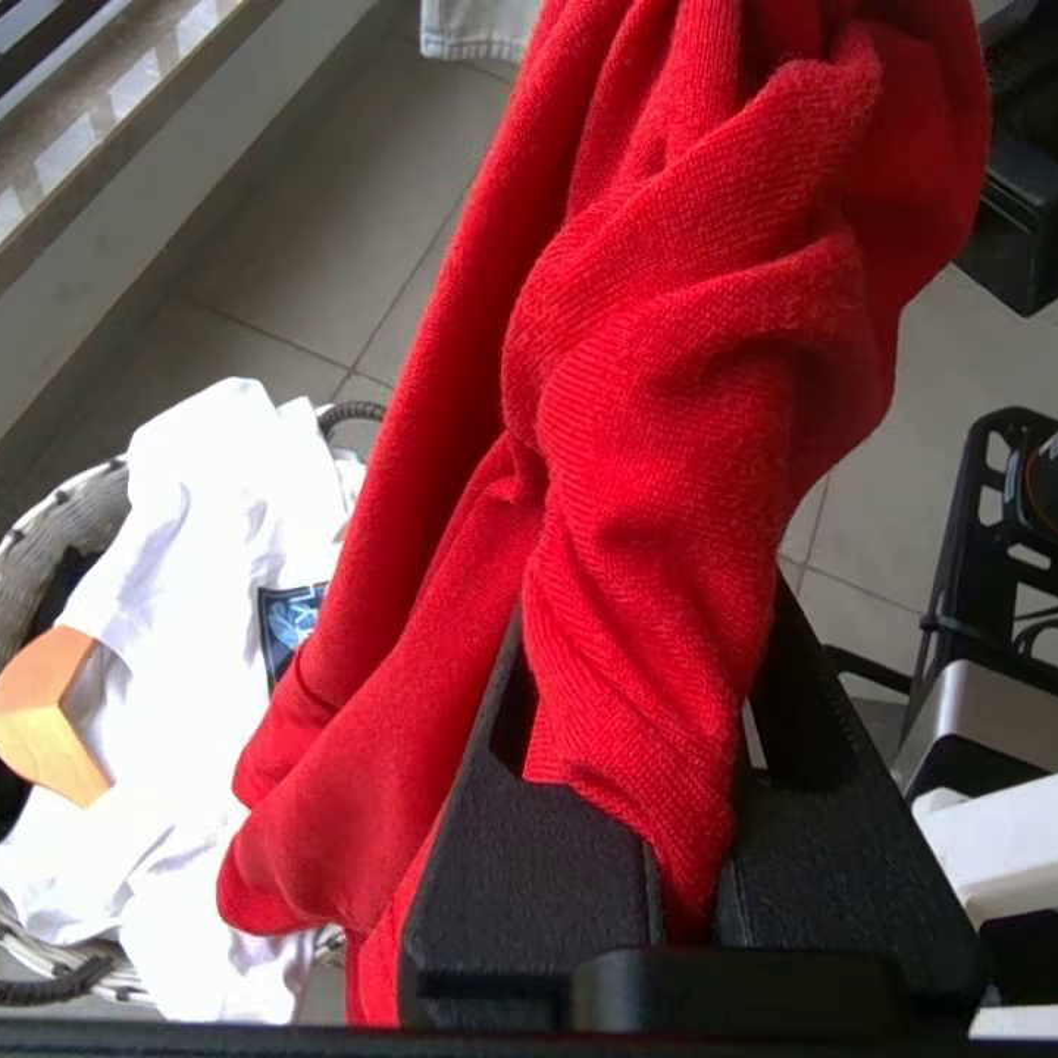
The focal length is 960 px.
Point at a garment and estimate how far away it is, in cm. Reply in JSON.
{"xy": [194, 589], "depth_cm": 64.7}
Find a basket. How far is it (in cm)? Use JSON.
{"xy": [77, 519], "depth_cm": 68.3}
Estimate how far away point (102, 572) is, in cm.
64.0
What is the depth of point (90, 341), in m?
1.046
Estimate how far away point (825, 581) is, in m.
1.164
